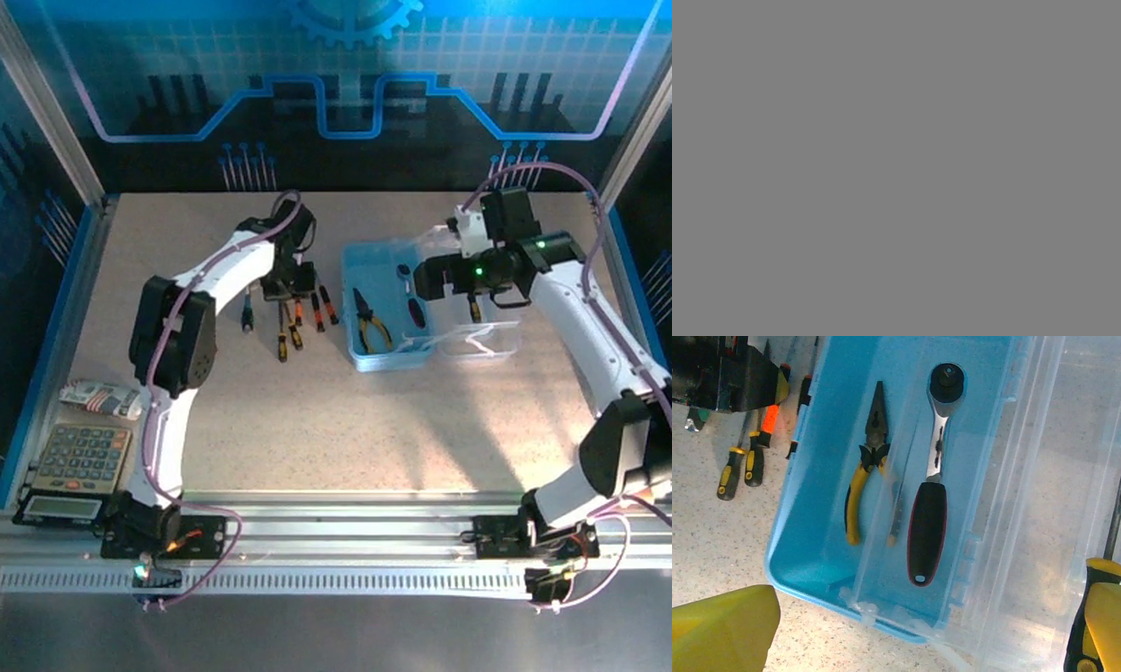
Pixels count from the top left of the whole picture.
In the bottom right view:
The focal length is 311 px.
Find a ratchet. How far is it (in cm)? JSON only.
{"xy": [929, 507], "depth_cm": 20.2}
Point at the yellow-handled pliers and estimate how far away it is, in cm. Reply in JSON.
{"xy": [866, 474], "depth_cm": 30.0}
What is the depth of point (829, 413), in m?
0.274
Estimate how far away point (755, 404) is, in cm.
28.0
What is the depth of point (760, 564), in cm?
33.4
